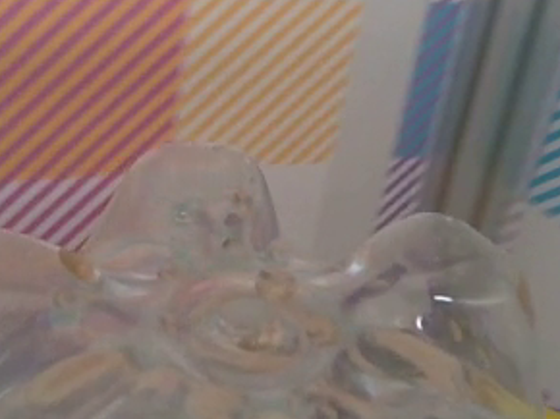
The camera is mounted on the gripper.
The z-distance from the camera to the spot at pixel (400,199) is 44.0cm.
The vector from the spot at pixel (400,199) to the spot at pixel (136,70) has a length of 17.9cm.
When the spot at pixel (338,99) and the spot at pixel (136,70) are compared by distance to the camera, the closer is the spot at pixel (136,70).
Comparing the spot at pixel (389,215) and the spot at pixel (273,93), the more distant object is the spot at pixel (389,215).
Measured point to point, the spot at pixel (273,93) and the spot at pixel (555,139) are 14.4cm apart.
